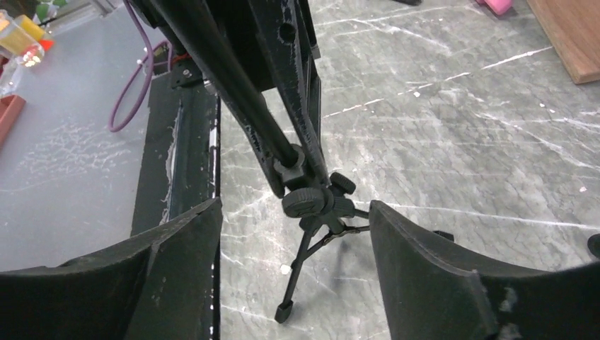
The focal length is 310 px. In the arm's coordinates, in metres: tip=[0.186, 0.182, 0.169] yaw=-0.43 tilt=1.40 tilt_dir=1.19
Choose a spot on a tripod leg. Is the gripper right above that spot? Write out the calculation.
Tripod leg: pixel (284, 308)
Where the gripper would land: (300, 215)
Offset right in the image ~ -0.060 m
Offset up in the image ~ -0.030 m
Image right, in the arm's axes = (cos(yaw), sin(yaw)) = (cos(-0.43), sin(-0.43)) = (0.909, -0.417)
Image up, in the arm's axes = (-sin(yaw), cos(yaw)) = (0.417, 0.909)
Move = offset right * image right + offset up * image up = -0.060 * (0.909, -0.417) + (-0.030) * (0.417, 0.909) = (-0.067, -0.002) m
Target = tip + move = (0.186, 0.182) + (-0.067, -0.002) = (0.119, 0.180) m
Length of the move = sqrt((-0.067)**2 + (-0.002)**2) = 0.067 m
Lined up (within 0.02 m)? 0.067 >= 0.02, so no
